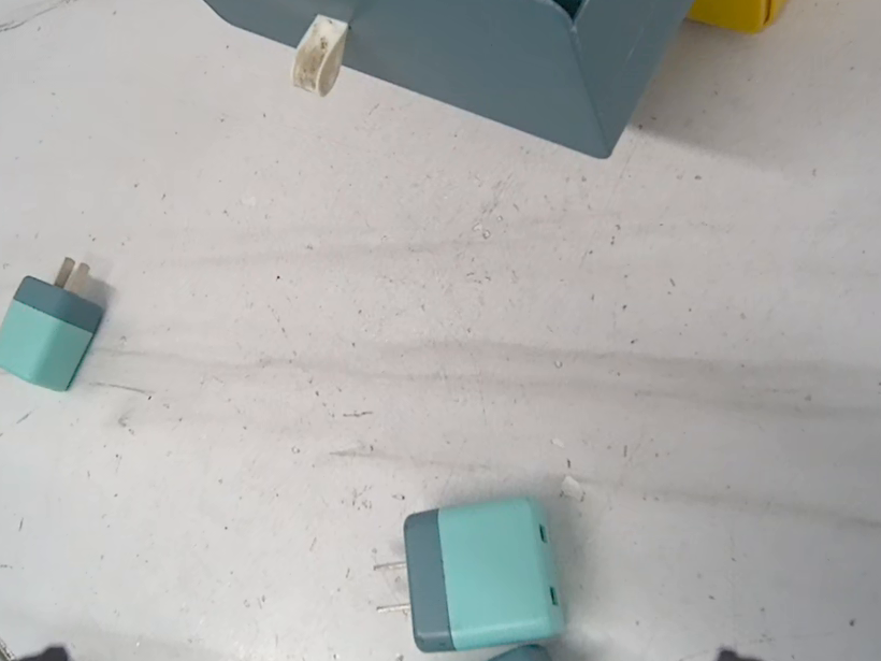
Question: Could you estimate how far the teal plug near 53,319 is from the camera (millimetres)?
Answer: 360

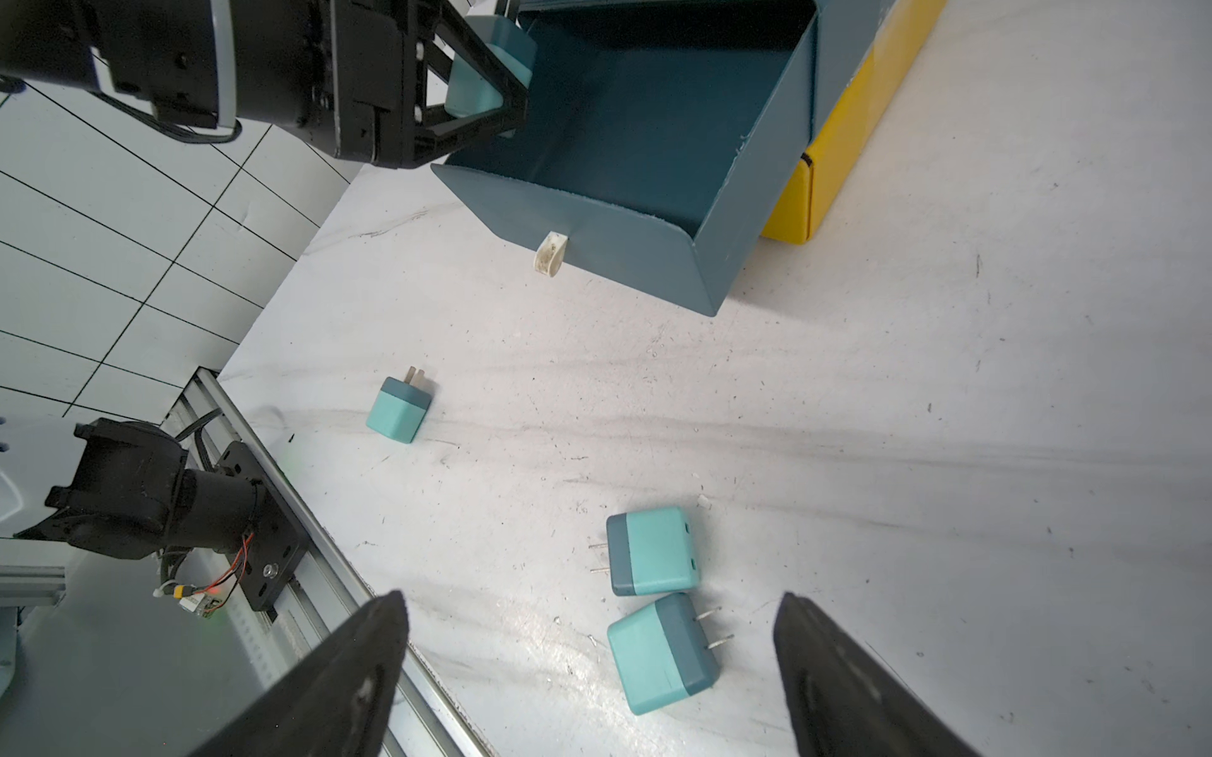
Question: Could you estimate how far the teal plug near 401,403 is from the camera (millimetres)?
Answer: 364

